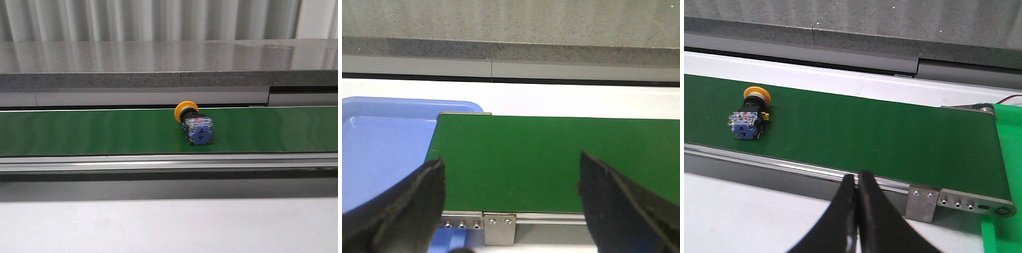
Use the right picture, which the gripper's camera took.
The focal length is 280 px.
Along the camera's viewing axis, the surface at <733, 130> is 36.8 cm out.
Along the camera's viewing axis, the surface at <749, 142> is 37.6 cm out.
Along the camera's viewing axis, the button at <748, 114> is 37.2 cm out.
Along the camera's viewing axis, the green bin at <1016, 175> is 41.4 cm out.
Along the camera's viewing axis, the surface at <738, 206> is 38.5 cm out.
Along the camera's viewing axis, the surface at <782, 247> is 34.4 cm out.
